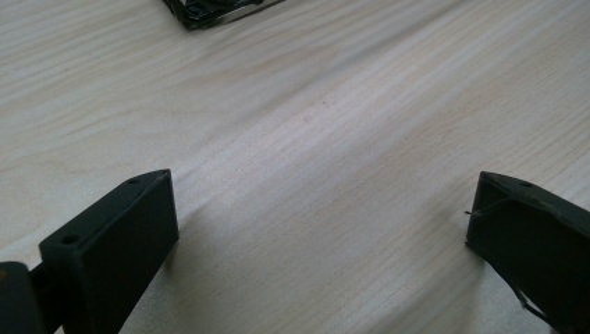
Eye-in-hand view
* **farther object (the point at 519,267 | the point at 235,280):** the point at 235,280
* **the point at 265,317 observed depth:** 90 mm
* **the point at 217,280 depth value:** 95 mm
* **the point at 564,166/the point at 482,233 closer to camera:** the point at 482,233
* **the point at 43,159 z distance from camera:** 113 mm
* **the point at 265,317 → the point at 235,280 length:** 14 mm
